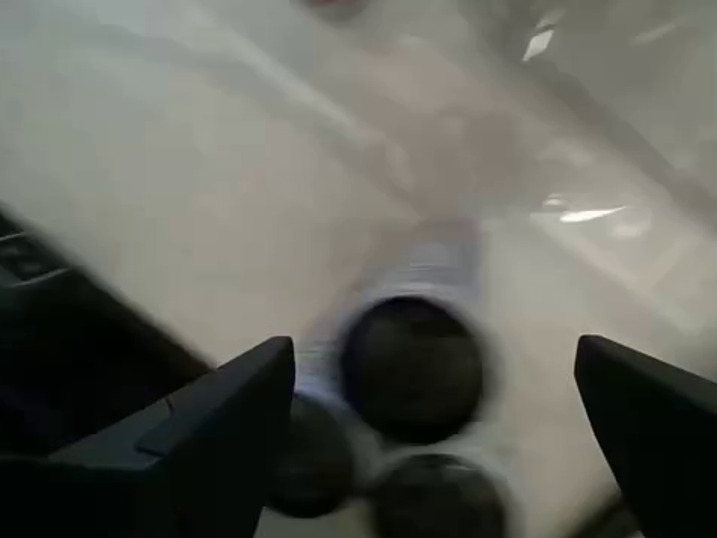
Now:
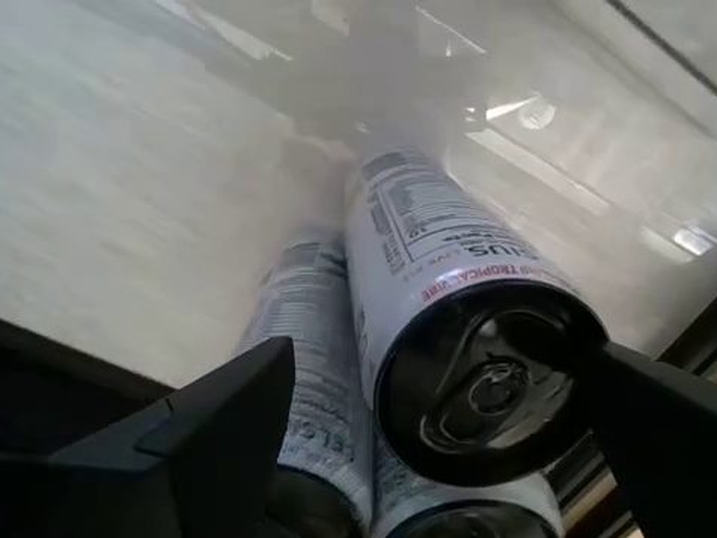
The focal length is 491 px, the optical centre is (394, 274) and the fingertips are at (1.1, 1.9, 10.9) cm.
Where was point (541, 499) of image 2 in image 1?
[502, 469]
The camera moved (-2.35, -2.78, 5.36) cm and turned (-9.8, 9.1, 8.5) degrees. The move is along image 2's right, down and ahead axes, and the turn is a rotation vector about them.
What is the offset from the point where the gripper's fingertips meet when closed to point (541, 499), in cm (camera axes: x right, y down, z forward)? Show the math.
In image 1: (502, 469)
Lens distortion: small
Corrected for the turn = (502, 469) rotated by (9.8, -9.1, -8.5) degrees = (439, 363)
Parallax in y = 363 − 499 = -136 px
Pixels from centre = 363 − 274 = 89 px
Depth = (focal length × move down − pixels from centre × move ahead) ÷ parallax = (491 × (-2.78) − 89 × 5.36) ÷ (-136) = (-1364.98 − 477.04) ÷ (-136) = -1842.02 ÷ (-136) = 13.5 cm
Right of the camera = (x − centre x) × depth ÷ focal length = (541 − 394) × 13.5 ÷ 491 = 4.0 cm
Down from the camera = (y − centre y) × depth ÷ focal length = (499 − 274) × 13.5 ÷ 491 = 6.2 cm
From the fingertips = (right, down, depth) − fingertips = (4.0, 6.2, 13.5) − (1.1, 1.9, 10.9) = (2.9, 4.3, 2.6) cm
Would closing now pinch that exact spot? no
